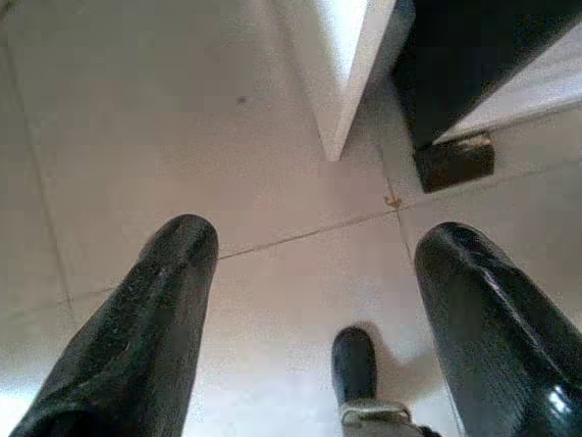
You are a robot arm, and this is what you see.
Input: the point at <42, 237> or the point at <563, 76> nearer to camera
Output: point at <563, 76>
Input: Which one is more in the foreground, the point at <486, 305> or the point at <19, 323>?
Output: point at <486, 305>
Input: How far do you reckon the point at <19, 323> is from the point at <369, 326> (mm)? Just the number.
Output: 600
